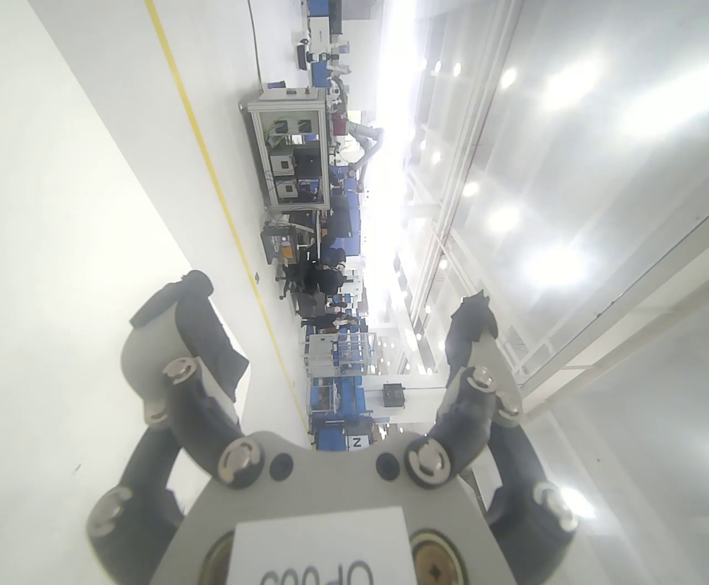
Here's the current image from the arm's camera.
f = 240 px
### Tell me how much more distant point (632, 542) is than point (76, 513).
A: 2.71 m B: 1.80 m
A

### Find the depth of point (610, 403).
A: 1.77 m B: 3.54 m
B

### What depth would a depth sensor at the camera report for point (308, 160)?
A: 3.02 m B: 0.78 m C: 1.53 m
A

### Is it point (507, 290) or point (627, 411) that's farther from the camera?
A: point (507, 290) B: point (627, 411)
A

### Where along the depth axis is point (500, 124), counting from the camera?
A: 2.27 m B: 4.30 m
B

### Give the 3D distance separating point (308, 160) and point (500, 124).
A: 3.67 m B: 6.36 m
A

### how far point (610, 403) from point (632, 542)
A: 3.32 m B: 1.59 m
B

